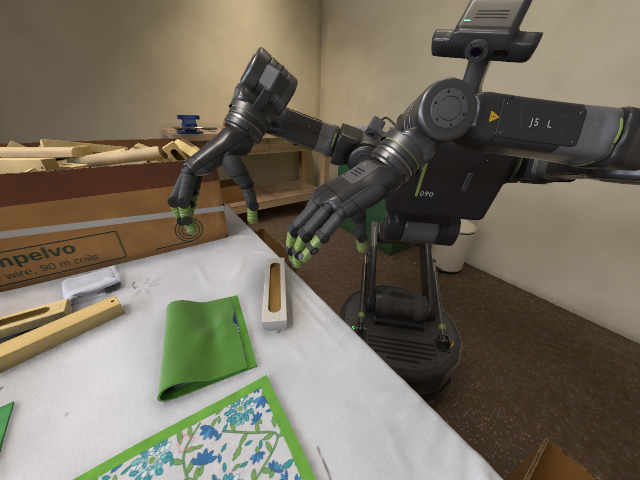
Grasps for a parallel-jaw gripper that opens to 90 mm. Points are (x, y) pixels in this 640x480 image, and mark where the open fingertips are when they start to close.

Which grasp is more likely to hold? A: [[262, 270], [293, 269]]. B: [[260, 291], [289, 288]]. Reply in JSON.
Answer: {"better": "B", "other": "off_balance"}

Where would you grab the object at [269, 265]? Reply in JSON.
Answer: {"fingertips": [[259, 292], [291, 290]]}

